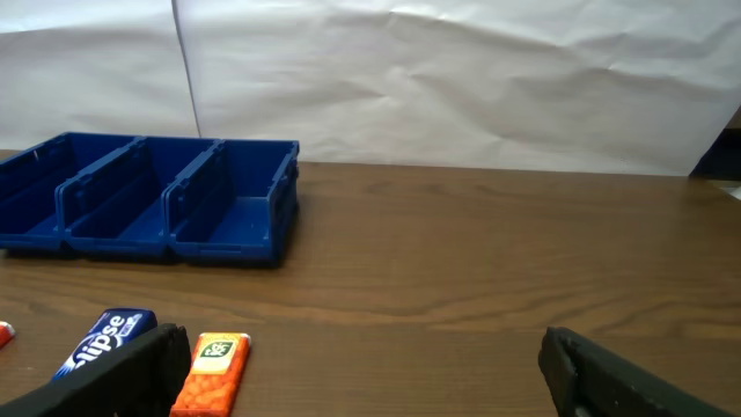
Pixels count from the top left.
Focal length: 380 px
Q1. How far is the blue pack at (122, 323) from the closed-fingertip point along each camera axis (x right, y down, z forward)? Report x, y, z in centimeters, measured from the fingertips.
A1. (-18.3, 5.2, 18.0)

